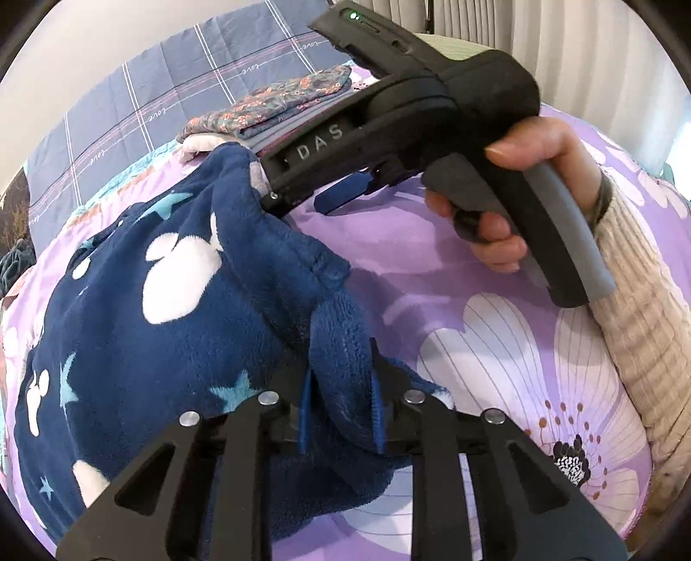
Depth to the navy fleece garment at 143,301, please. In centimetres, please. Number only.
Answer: 12.9
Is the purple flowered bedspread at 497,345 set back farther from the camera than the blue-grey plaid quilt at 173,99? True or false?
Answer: False.
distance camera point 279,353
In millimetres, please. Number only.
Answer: 110
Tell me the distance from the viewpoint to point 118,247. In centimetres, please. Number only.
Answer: 15.4
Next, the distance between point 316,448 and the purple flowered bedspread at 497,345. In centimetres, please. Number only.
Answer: 11.8
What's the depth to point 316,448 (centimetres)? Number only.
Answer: 8.7
